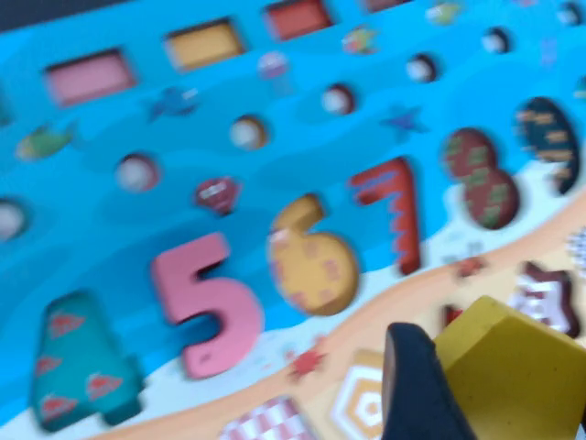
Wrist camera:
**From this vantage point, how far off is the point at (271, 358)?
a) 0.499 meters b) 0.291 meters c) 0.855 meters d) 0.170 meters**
d

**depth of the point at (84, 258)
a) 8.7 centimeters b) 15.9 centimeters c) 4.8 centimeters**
b

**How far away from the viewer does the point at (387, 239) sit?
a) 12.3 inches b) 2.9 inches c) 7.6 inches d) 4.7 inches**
c

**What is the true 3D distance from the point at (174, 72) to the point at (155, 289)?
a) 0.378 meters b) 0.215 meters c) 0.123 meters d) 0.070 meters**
d

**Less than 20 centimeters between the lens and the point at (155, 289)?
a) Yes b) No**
a

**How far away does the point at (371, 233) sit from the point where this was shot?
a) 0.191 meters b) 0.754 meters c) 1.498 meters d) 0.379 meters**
a

